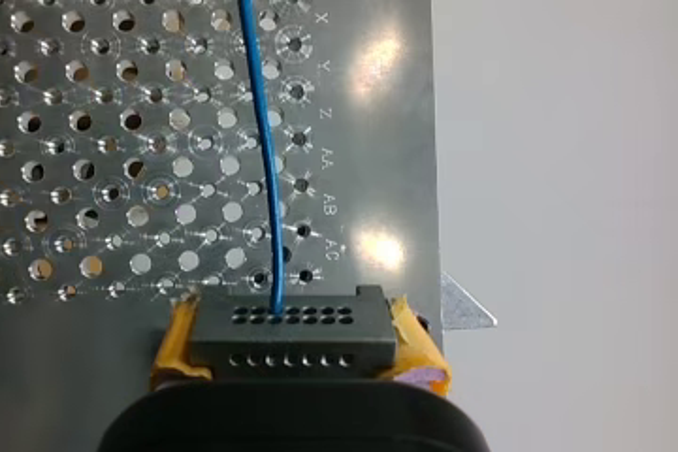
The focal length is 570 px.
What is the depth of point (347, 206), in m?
0.250
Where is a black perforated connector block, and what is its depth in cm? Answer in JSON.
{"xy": [330, 339], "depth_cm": 10.8}
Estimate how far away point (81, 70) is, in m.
0.233
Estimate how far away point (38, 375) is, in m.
0.236
